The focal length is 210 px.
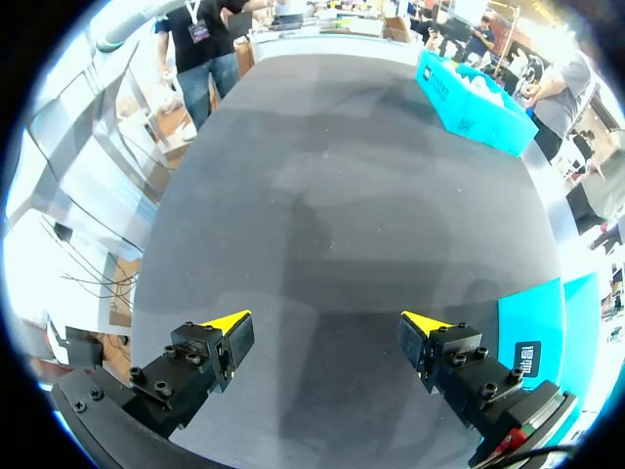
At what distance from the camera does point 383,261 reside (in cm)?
28.0

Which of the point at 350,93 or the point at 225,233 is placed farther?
the point at 350,93

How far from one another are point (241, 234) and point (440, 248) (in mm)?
309

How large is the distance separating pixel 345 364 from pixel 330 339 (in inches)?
1.56

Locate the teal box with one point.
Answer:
[542,336]

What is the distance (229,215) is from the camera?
0.307 meters

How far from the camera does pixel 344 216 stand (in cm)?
30.6

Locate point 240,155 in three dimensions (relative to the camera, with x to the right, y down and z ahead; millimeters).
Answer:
(-171, -168, 360)

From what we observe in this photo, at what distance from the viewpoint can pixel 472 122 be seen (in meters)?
0.354

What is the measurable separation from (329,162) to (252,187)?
0.466 ft

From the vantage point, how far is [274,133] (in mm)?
385

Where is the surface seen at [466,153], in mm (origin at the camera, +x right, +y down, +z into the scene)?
(335, -207, 378)

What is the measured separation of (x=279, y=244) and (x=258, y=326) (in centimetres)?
11.9

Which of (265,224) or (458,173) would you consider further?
(458,173)

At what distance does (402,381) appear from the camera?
0.214 meters

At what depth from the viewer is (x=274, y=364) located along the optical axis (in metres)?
0.224

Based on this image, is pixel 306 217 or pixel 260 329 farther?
pixel 306 217

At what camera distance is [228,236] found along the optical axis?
11.52 inches
